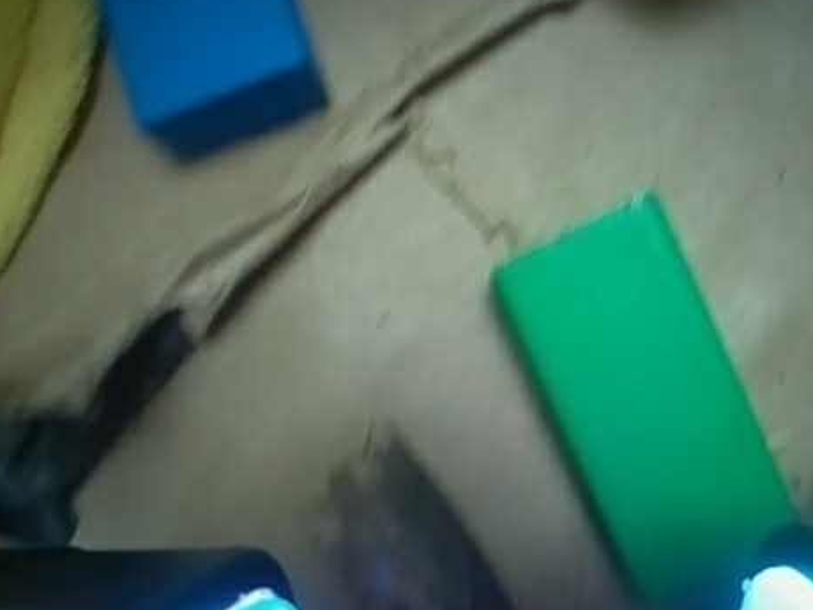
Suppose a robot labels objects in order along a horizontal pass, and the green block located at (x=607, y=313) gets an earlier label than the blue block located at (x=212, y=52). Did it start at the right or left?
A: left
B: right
B
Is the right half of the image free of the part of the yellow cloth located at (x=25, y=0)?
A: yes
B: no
A
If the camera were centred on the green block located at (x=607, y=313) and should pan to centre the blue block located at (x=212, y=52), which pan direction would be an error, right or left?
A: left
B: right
B
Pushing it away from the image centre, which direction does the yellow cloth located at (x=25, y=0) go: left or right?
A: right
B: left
B
